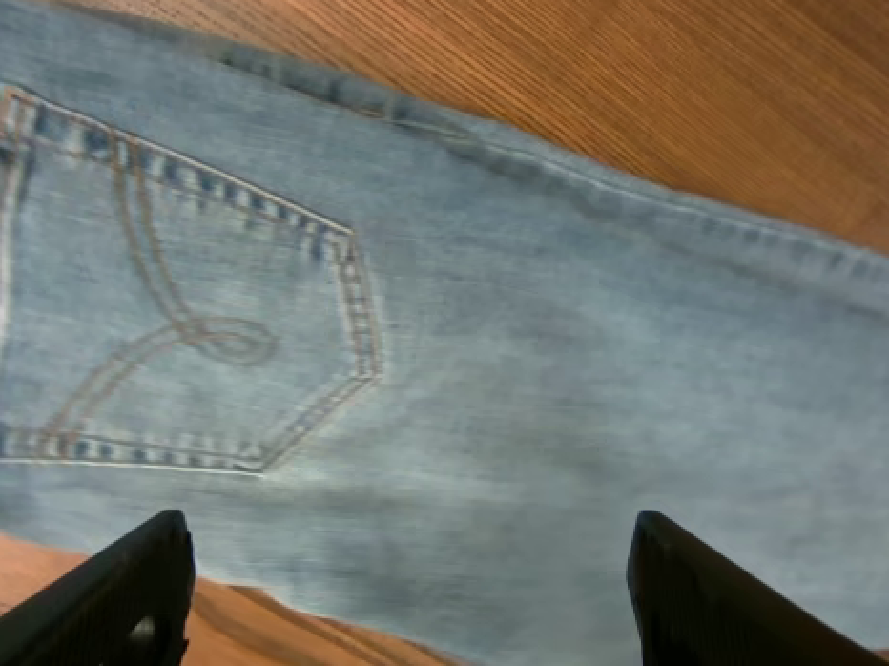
To get my fingers lined up with the stitched back pocket @ <172, 348>, which way and how far do I move sideways? [inches]
left 4.1
By how much should the gripper move forward to bring its tips level with the stitched back pocket @ <172, 348>? [inches]
6.3
